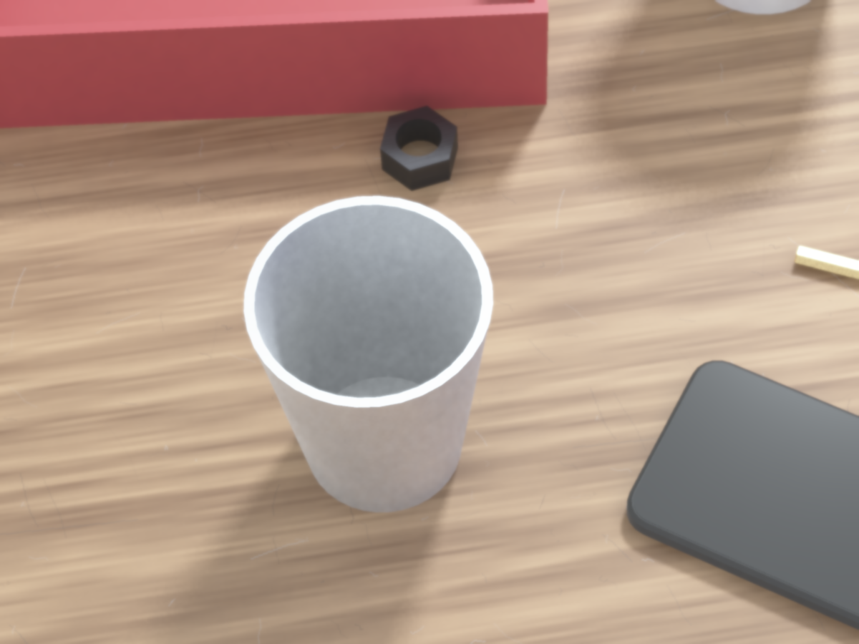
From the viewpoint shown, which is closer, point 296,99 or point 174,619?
point 174,619

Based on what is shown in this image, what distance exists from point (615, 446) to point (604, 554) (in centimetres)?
4.0

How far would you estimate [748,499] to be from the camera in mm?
733

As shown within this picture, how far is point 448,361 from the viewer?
0.740 meters

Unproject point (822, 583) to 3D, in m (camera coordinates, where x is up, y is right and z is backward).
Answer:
(-0.084, 0.127, -0.717)

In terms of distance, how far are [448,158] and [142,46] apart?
116 mm

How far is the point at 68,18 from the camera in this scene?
2.812 feet

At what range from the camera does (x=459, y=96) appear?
82.5 cm

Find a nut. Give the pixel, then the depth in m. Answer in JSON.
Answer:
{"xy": [415, 131], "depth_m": 0.819}

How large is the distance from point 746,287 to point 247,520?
0.194m

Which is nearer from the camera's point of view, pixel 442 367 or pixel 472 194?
pixel 442 367

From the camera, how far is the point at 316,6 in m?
0.856

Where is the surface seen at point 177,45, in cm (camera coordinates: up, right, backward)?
(9.9, -9.0, -79.6)

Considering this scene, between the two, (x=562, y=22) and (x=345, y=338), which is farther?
(x=562, y=22)

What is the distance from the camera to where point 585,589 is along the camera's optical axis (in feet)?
2.387

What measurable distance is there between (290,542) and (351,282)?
90 millimetres

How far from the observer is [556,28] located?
2.789 feet

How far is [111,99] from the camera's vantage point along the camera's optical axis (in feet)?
2.694
